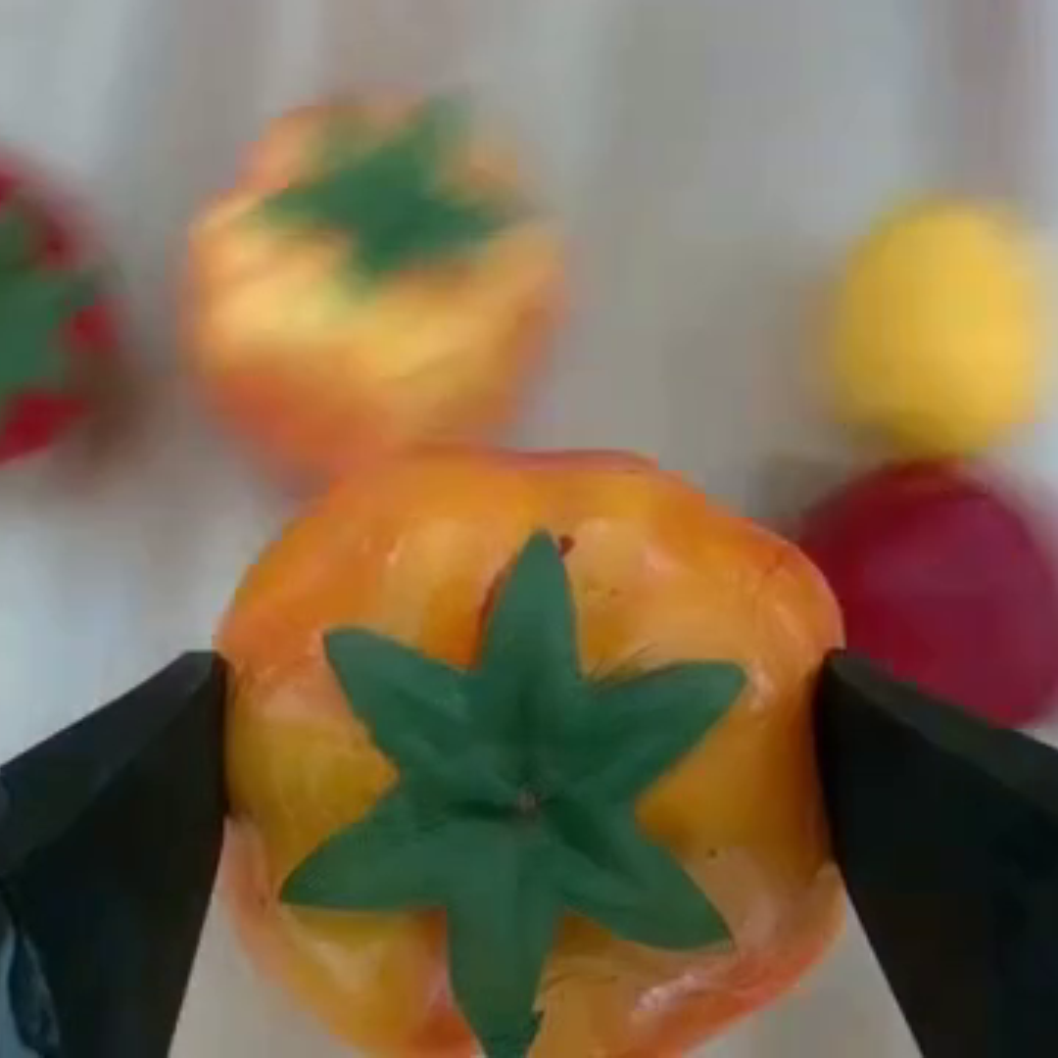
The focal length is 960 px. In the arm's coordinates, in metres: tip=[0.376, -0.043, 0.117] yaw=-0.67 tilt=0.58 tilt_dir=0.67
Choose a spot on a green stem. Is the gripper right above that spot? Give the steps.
Green stem: pixel (530, 747)
Where the gripper would land: (520, 703)
Error right in the picture ≈ -0.003 m
Error up in the picture ≈ -0.005 m
Picture right, in the arm's axes = (cos(yaw), sin(yaw)) = (cos(-0.67), sin(-0.67)) = (0.784, -0.621)
Picture up, in the arm's axes = (-sin(yaw), cos(yaw)) = (0.621, 0.784)
Move = error right · picture right + error up · picture up = -0.003 · (0.784, -0.621) + (-0.005) · (0.621, 0.784) = (-0.005, -0.002) m
New position = tip + move = (0.376, -0.043) + (-0.005, -0.002) = (0.371, -0.045) m
Length of the move = √((-0.005)² + (-0.002)²) = 0.005 m
Lined up (within 0.02 m)? 0.005 < 0.02, so yes
